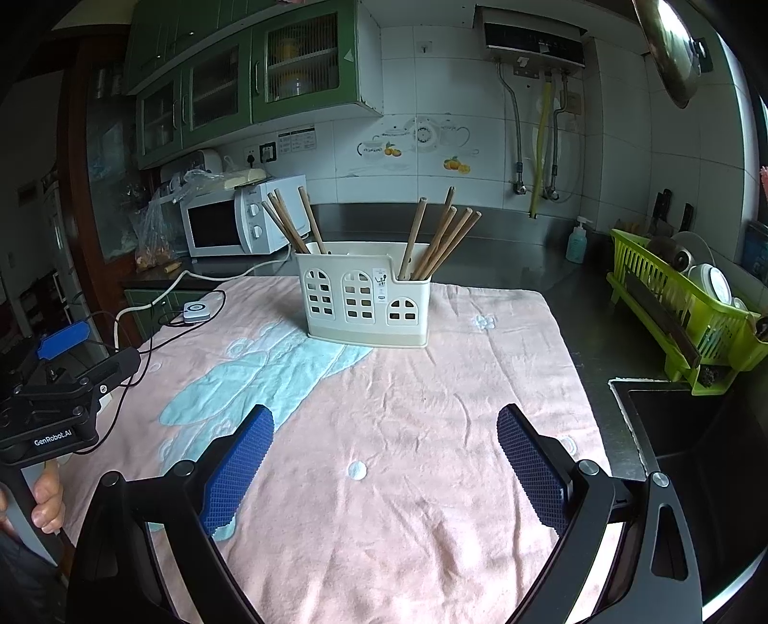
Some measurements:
Query: Which way along the image's horizontal axis does the soap bottle need to go to meet the pink cloth at (x=438, y=536)? Reply with left or right.
Result: left
Query: which way should the white microwave at (x=230, y=222) move sideways to be horizontally centered in the image? one word please.
Result: right
Query: Is the white utensil holder at (x=355, y=302) too wide for the fingers, given they open to 300 mm?
Result: no
Query: Moving the soap bottle toward the pink cloth at (x=438, y=536): up or down, as seen in the picture?
Result: down
Query: The white utensil holder at (x=355, y=302) is where the soap bottle has to end up. Which way does it move, left or right?
Result: left
